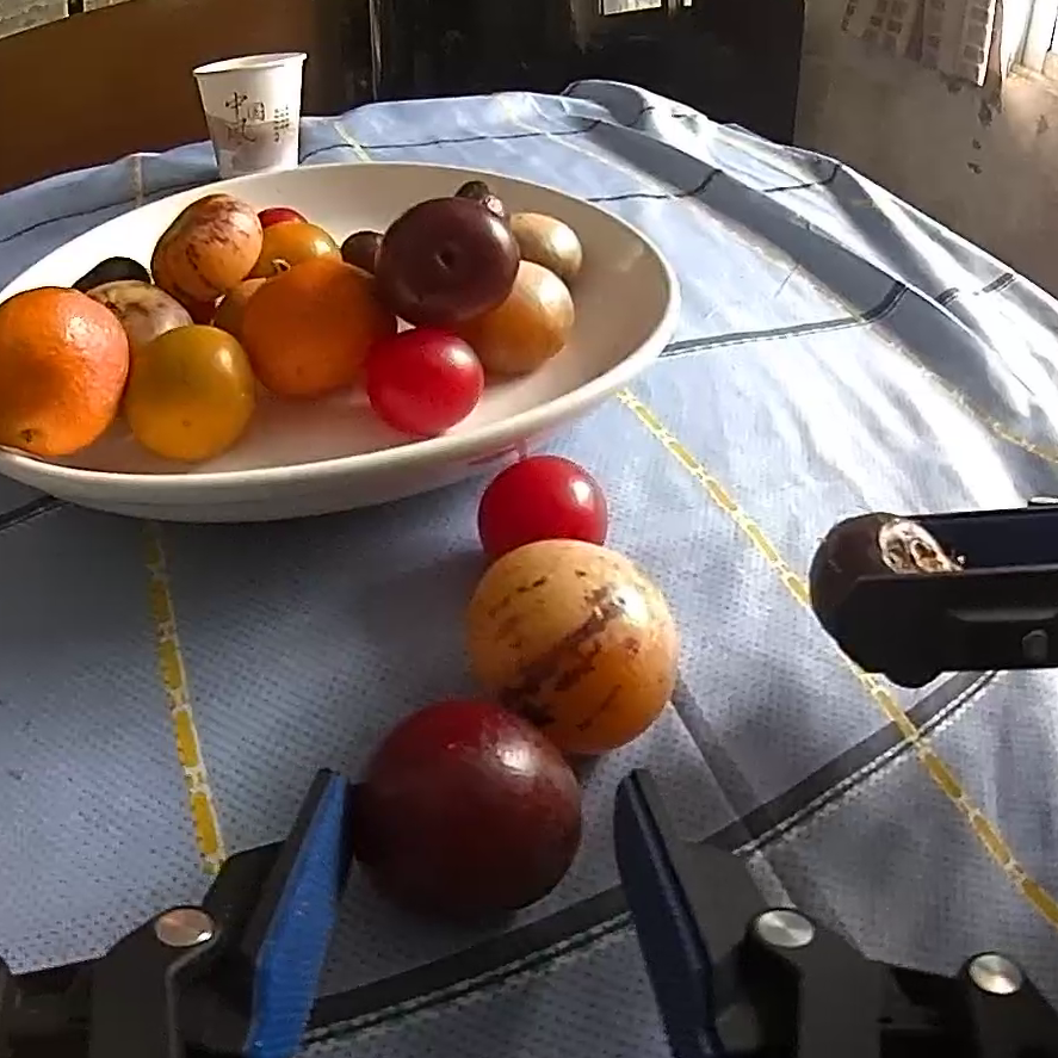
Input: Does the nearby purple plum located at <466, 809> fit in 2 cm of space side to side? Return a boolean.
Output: false
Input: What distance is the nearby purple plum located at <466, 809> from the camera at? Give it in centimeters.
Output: 11.1 cm
